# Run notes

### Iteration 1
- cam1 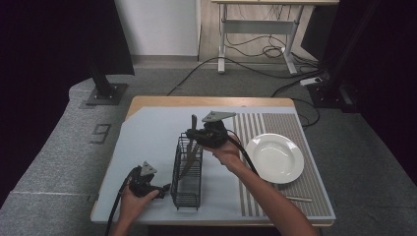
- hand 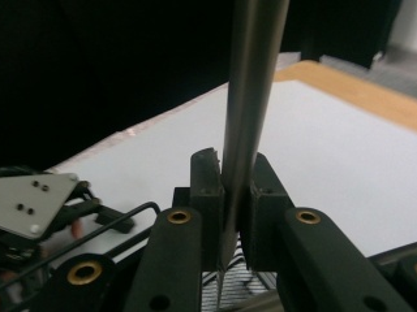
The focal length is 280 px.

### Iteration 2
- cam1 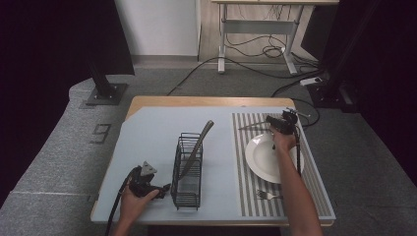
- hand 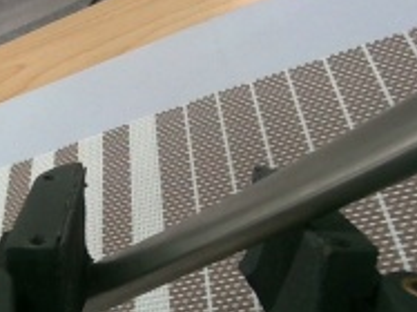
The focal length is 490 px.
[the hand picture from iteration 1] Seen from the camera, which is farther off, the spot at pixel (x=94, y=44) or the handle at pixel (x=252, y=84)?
the spot at pixel (x=94, y=44)
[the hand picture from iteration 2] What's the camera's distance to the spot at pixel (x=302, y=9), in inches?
~7.8 inches
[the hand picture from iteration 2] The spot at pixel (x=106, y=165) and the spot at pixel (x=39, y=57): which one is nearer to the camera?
the spot at pixel (x=106, y=165)
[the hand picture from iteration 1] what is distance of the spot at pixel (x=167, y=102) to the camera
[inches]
~50.1 inches
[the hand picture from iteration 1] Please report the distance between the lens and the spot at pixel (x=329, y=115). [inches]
~15.8 inches
